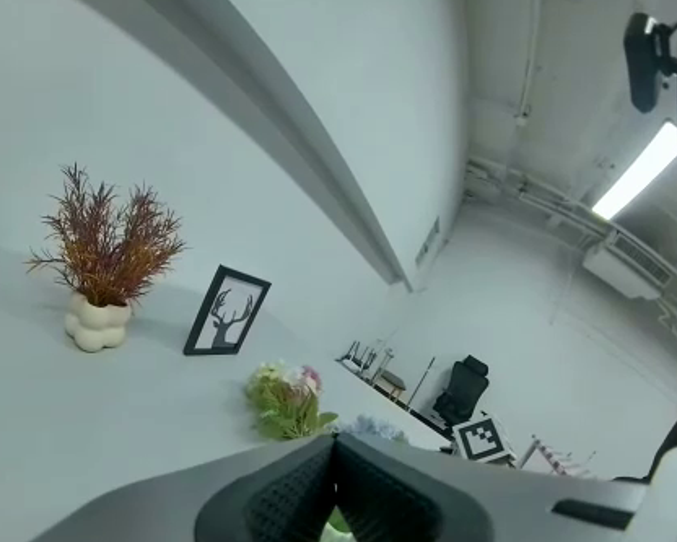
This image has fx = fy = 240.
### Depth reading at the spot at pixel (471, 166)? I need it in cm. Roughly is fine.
265

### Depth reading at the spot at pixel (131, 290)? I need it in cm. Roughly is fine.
32

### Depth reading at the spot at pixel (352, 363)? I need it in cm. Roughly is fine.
235

